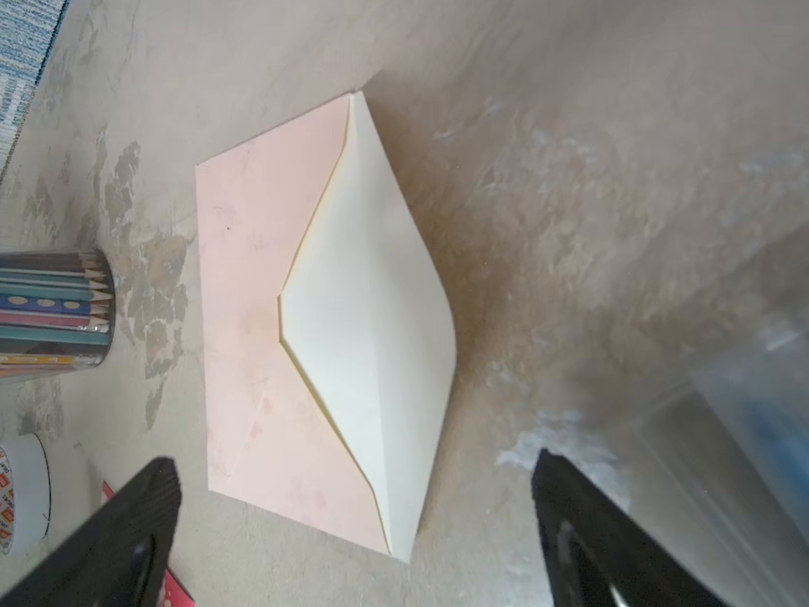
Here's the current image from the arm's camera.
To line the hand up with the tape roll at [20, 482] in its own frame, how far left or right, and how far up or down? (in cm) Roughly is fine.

29 left, then 24 down

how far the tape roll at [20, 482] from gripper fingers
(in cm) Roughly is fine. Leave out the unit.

41

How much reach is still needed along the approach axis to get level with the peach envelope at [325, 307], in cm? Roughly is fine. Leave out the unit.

8

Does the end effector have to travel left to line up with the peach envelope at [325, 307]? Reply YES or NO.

YES.

